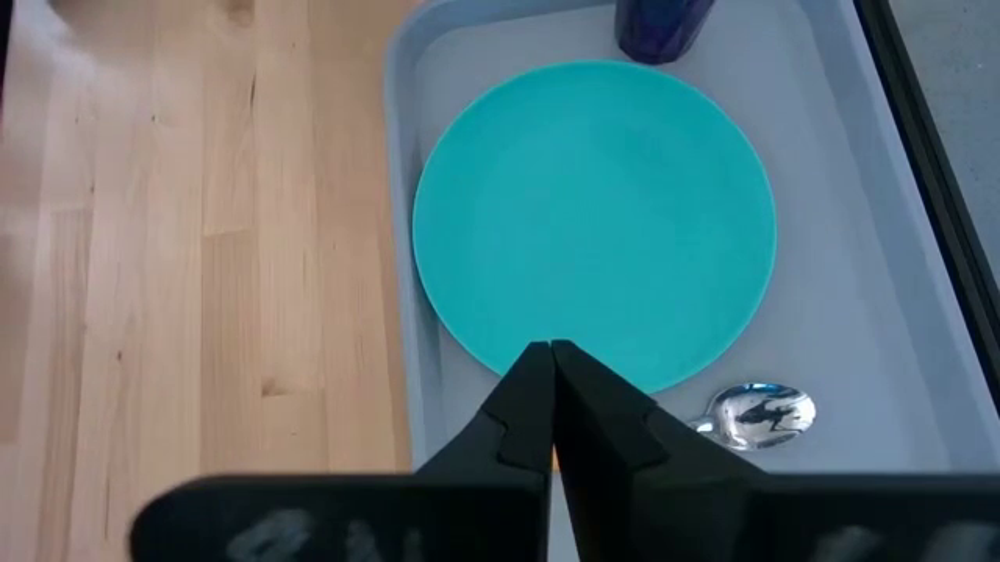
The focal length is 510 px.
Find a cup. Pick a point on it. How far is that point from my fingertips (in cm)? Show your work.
Where the fingertips would meet: pixel (547, 365), depth: about 10.9 cm
Cup: pixel (661, 25), depth: about 35.9 cm
Ahead = object depth - fingertip depth = 35.9 - 10.9 = 25.0 cm
Right of the fingertips: about 10.6 cm
Down from the fingertips: about -19.9 cm
Straight-line distance = sqrt(ahead^2 + right^2 + down^2) = sqrt(25.0^2 + 10.6^2 + (-19.9)^2) = 33.7 cm
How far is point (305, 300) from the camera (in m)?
0.376
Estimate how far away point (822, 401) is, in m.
0.328
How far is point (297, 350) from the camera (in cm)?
36.8
